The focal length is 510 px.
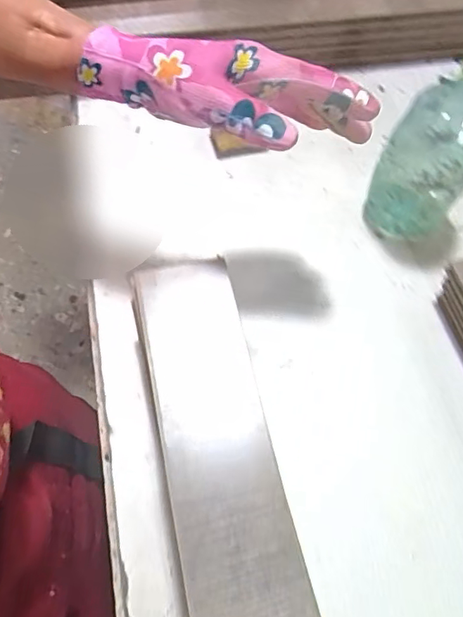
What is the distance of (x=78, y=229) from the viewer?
1.55 metres

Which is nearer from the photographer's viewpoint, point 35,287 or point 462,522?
point 462,522

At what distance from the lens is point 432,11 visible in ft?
1.87

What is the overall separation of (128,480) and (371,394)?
225 mm

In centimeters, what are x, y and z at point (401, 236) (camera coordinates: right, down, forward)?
(17.8, -7.6, 52.8)

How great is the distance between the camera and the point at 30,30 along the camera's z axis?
325 millimetres

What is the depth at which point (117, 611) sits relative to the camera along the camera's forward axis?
40.3cm

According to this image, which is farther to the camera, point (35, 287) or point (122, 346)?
point (35, 287)

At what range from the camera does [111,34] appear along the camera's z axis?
1.023ft

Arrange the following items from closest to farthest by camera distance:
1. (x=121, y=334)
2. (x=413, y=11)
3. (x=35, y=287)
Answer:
(x=121, y=334) < (x=413, y=11) < (x=35, y=287)

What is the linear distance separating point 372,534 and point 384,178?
31.5 cm

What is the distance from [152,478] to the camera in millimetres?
423

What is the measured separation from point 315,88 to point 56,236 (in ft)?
4.43

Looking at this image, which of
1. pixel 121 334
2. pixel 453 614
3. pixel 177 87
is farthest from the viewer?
pixel 121 334

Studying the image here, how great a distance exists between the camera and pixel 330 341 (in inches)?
19.04

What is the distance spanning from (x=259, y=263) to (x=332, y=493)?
22.0 cm

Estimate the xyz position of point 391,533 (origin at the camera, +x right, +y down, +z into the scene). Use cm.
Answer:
(13.0, 18.1, 42.1)

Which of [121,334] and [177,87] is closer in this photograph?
[177,87]

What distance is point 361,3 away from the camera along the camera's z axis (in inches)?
22.20

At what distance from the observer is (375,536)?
42.0 centimetres

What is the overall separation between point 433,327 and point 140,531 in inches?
12.60

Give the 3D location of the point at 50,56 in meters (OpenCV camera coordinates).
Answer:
(-0.119, -0.167, 0.328)

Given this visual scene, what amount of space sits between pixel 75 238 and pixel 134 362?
1169 millimetres
